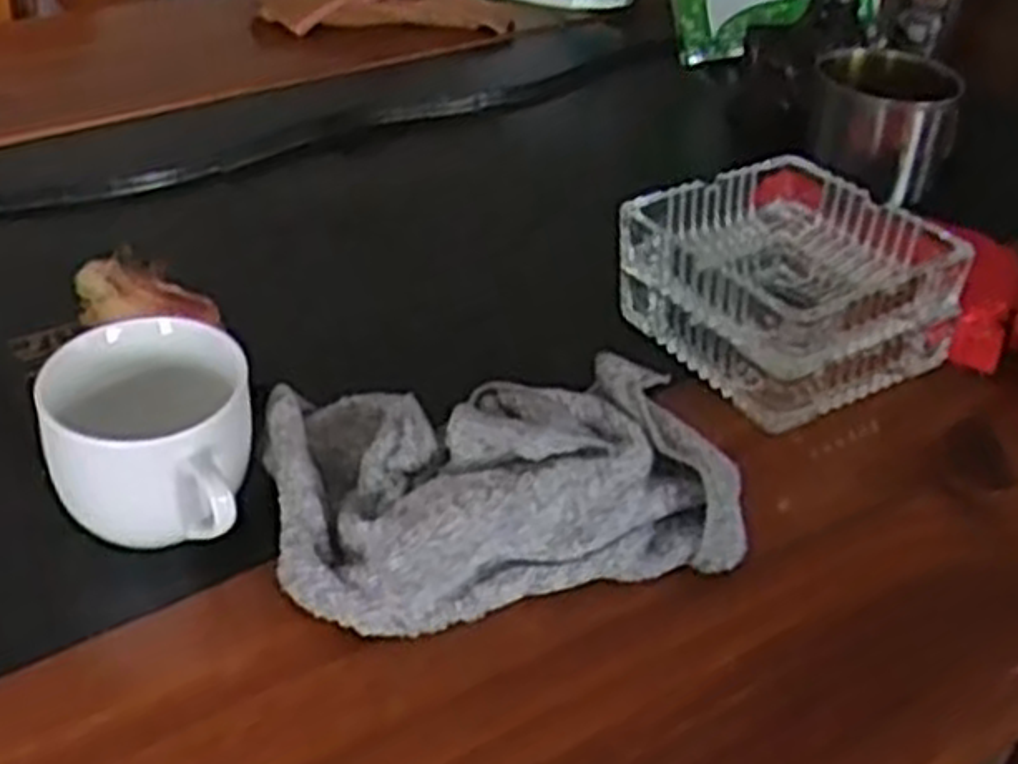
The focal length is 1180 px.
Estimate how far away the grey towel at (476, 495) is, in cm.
46.7
